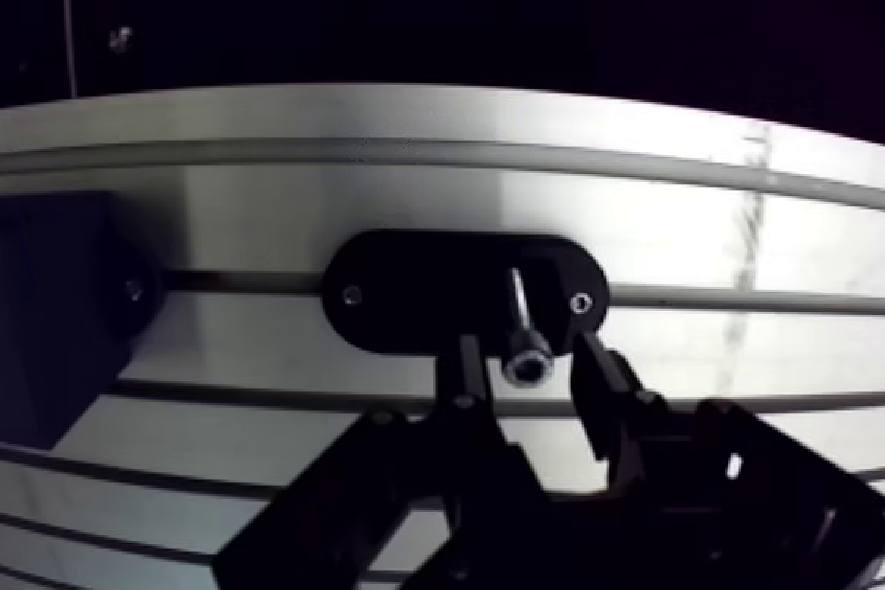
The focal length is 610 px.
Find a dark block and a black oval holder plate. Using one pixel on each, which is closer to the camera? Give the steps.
Dark block: pixel (7, 338), depth ≈ 15.5 cm
Black oval holder plate: pixel (404, 291), depth ≈ 21.3 cm
Compare the depths: 15.5 < 21.3
Answer: dark block
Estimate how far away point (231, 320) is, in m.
0.23
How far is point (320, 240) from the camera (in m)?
0.22
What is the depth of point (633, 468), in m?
0.12
